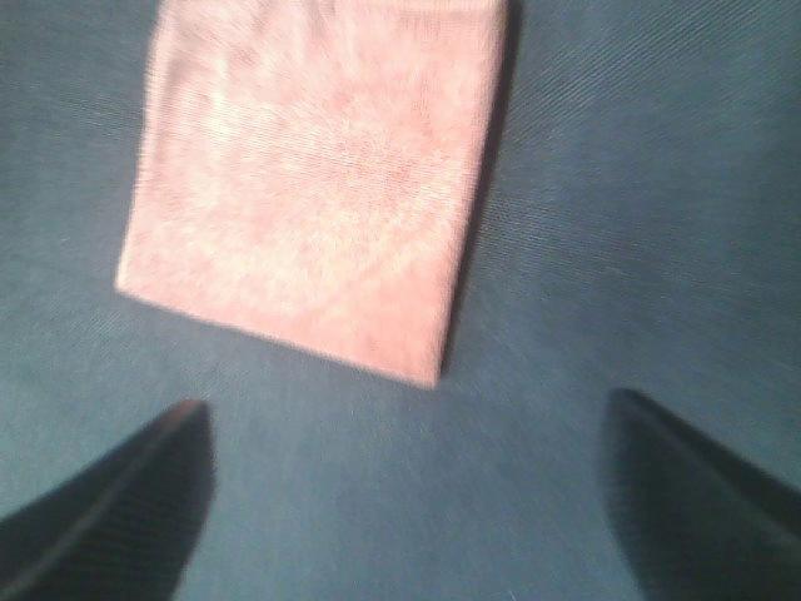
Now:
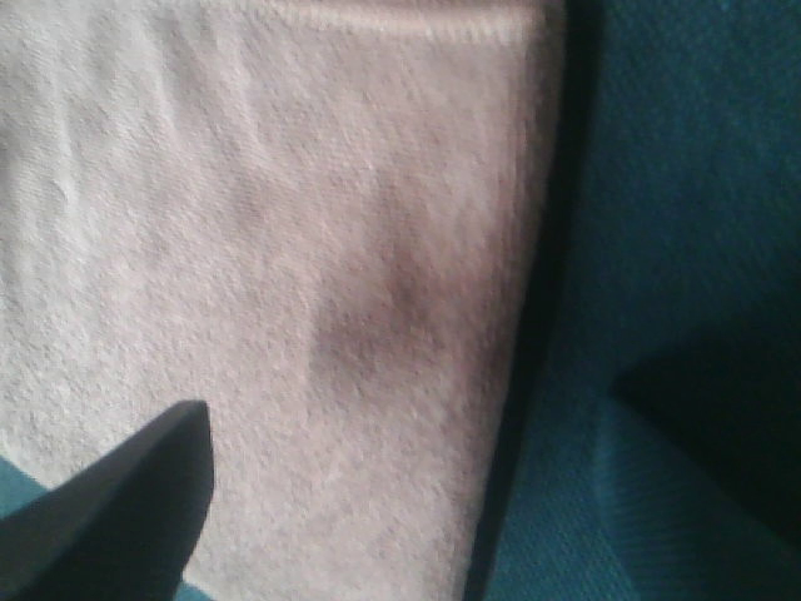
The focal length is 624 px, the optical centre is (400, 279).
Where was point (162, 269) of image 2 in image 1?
[282, 138]
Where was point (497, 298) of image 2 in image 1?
[477, 130]
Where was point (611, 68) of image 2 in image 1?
[530, 23]
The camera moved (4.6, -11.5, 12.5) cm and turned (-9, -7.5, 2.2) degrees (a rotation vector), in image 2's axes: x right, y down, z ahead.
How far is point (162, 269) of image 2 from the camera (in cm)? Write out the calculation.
In image 1: (282, 138)
Lens distortion: small
Corrected for the turn = (282, 138) rotated by (9, 7.5, -2.2) degrees = (354, 37)
Parallax in y = 37 − 269 = -232 px
Pixels from centre = 37 − 279 = -242 px
Depth = (focal length × move down − pixels from centre × move ahead) ÷ parallax = (624 × (-11.5) − (-242) × 12.5) ÷ (-232) = (-7176 − (-3025)) ÷ (-232) = -4151 ÷ (-232) = 17.9 cm
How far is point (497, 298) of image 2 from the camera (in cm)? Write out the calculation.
In image 1: (477, 130)
Lens distortion: small
Corrected for the turn = (477, 130) rotated by (9, 7.5, -2.2) degrees = (560, 11)
Parallax in y = 11 − 298 = -287 px
Pixels from centre = 11 − 279 = -268 px
Depth = (focal length × move down − pixels from centre × move ahead) ÷ parallax = (624 × (-11.5) − (-268) × 12.5) ÷ (-287) = (-7176 − (-3350)) ÷ (-287) = -3826 ÷ (-287) = 13.3 cm
